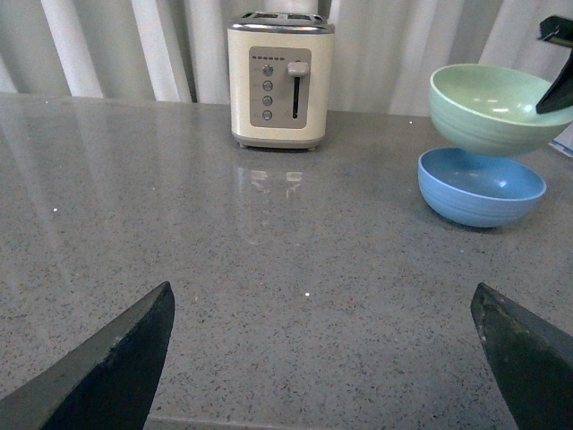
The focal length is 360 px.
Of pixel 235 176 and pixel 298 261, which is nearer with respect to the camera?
pixel 298 261

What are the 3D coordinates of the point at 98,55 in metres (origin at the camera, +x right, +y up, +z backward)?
(-0.401, 0.354, -0.758)

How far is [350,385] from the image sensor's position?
0.769ft

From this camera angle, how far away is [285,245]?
37.2 cm

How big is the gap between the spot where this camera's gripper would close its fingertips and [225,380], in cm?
16.5

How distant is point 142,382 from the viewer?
83mm

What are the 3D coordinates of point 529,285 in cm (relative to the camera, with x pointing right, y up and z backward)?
(22.6, -6.0, -32.8)

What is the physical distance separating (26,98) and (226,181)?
0.619 metres

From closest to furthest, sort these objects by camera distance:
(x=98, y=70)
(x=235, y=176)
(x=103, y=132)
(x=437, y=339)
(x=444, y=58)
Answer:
(x=437, y=339) → (x=235, y=176) → (x=103, y=132) → (x=444, y=58) → (x=98, y=70)

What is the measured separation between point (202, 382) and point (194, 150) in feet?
1.358

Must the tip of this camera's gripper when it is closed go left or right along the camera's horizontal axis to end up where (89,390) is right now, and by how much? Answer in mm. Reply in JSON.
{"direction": "left", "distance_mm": 45}

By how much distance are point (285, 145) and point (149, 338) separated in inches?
20.05

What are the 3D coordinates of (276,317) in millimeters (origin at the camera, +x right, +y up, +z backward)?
(-8, -77, -284)

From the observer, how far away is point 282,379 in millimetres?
237

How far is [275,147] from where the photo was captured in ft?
1.889

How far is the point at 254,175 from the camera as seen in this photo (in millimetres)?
507

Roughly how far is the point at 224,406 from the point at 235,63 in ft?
1.465

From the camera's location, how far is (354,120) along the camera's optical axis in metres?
0.738

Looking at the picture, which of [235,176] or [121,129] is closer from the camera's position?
[235,176]

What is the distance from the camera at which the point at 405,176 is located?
0.521 metres

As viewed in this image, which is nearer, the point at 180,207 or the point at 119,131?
the point at 180,207

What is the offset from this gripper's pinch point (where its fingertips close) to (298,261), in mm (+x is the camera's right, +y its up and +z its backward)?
(3, -18, -248)

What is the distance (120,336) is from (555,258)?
0.427 m

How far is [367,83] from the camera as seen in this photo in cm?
75.1

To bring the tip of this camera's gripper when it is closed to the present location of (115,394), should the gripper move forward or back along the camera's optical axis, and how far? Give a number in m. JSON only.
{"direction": "back", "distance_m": 0.029}

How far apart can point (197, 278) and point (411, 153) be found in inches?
17.00

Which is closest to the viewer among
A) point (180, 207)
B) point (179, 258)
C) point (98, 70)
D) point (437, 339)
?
point (437, 339)
